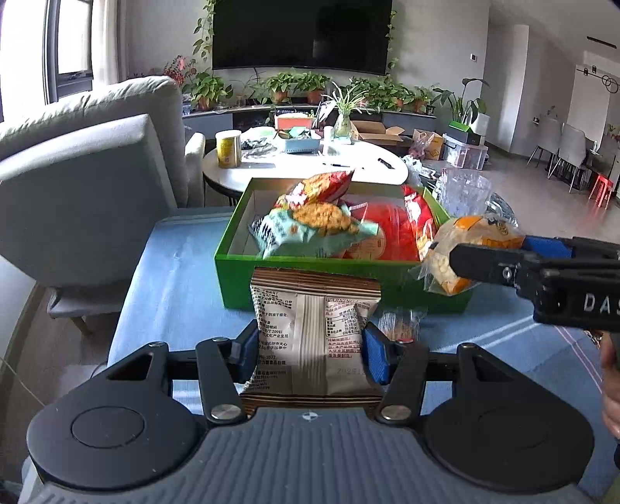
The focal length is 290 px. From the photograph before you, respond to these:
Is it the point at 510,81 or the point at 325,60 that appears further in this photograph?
the point at 510,81

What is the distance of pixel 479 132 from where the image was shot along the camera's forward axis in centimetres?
249.9

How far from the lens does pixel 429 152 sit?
245.8 centimetres

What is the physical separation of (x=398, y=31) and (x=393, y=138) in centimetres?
120.6

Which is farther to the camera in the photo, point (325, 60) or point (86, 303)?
point (325, 60)

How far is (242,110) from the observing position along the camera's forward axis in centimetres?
205.2

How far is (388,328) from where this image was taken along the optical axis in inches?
10.27

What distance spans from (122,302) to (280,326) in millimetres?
794

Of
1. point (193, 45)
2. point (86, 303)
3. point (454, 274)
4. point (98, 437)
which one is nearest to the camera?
point (98, 437)

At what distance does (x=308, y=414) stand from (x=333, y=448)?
12 millimetres

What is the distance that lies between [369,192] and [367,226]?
0.146 meters

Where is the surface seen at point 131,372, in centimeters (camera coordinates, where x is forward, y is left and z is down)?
(7.5, 5.7, 3.6)

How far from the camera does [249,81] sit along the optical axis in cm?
210.7

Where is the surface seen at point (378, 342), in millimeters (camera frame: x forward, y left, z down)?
(117, -29, 35)

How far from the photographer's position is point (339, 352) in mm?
129

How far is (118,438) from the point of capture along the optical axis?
1.75 inches

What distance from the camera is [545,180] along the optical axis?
2771 mm

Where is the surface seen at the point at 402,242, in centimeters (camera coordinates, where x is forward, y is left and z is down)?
(32.6, -10.7, -2.0)

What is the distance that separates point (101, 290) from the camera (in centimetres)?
71.4

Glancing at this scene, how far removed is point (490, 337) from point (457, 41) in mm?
3454

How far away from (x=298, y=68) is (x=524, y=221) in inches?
88.03

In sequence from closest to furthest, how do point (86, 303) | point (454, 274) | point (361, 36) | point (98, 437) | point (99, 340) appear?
1. point (98, 437)
2. point (454, 274)
3. point (86, 303)
4. point (99, 340)
5. point (361, 36)

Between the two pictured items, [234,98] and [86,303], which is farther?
[234,98]
